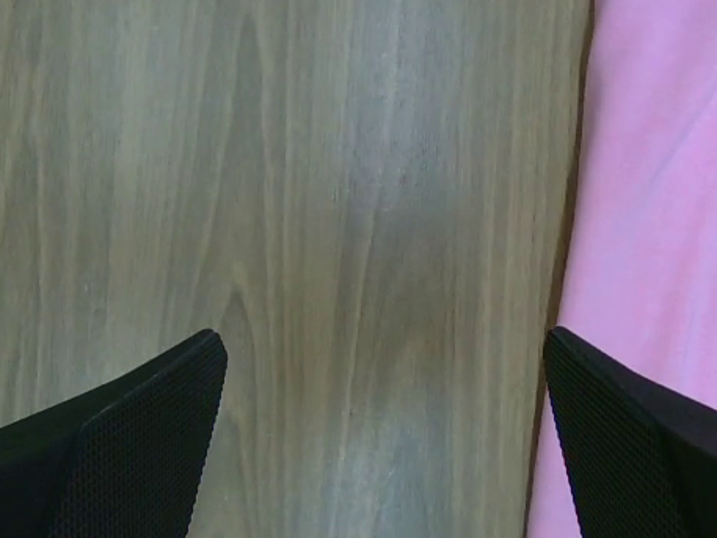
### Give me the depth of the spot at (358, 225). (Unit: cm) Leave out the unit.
23.0

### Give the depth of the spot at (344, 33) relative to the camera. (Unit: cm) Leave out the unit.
22.7

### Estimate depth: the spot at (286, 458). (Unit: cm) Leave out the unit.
23.0

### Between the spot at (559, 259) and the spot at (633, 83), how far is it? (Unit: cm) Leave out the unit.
7.5

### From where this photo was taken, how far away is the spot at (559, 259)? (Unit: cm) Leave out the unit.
23.6

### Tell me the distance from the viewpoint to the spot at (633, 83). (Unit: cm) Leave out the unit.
23.3

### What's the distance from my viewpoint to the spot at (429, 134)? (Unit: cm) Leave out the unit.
23.0

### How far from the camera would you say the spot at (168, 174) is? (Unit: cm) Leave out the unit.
22.4

